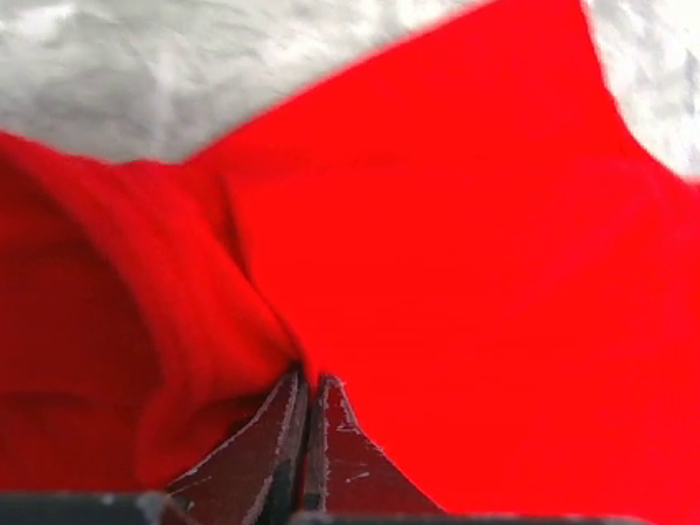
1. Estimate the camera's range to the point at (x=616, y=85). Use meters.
Close to 0.239 m.
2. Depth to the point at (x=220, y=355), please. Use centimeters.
13.8 cm or so.
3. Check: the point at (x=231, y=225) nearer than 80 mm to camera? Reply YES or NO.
NO
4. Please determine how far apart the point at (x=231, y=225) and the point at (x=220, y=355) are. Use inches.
It comes to 1.4 in.
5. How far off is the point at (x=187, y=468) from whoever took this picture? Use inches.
Looks like 5.8 in.
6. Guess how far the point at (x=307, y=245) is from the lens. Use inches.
Roughly 6.7 in.
